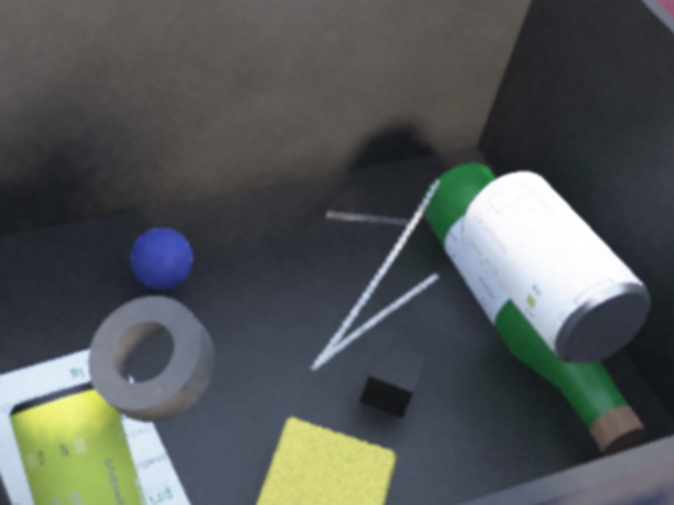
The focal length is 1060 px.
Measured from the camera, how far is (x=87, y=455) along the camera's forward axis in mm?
505

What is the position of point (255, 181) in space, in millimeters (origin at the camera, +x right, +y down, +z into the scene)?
(-64, -56, 824)

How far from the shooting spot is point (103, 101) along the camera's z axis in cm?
69.9

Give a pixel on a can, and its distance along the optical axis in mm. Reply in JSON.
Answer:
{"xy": [554, 269], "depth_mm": 650}

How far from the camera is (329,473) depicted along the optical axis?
2.103ft

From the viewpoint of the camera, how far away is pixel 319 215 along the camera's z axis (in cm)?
82.3

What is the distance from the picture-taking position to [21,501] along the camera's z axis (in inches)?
23.02

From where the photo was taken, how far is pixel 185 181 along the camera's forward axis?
79.1 cm

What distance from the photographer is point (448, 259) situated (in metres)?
0.815

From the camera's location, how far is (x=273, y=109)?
0.773 m

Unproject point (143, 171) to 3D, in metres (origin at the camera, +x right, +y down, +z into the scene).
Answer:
(-0.141, -0.059, 0.764)

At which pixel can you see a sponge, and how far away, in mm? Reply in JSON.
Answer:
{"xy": [315, 495], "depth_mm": 629}
